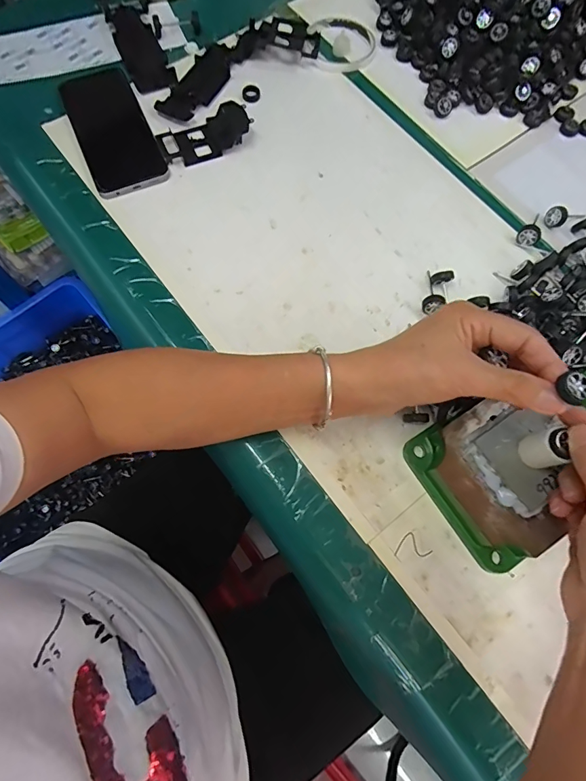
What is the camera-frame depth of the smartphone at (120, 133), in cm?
43.8
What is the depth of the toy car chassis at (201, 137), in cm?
43.3
